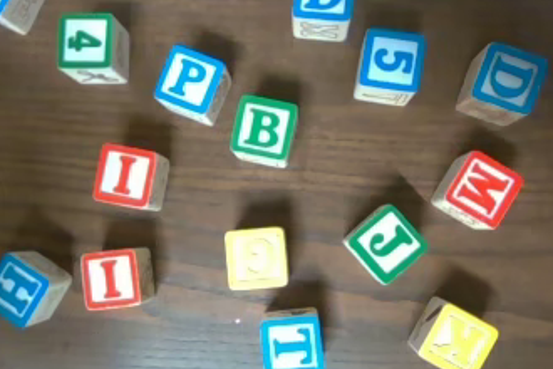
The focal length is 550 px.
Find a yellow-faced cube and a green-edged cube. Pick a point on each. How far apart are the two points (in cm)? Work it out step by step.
Yellow-faced cube: at (257, 267), depth: about 27.9 cm
Green-edged cube: at (384, 242), depth: about 27.3 cm
Gap across the image: about 6.5 cm
Depth gap = 27.9 - 27.3 = 0.6 cm
Straight-line distance = sqrt(gap across the image^2 + depth gap^2) = sqrt(6.5^2 + 0.6^2) = 6.5 cm
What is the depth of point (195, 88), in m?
0.283
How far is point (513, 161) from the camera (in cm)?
29.7
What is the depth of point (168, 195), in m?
0.313
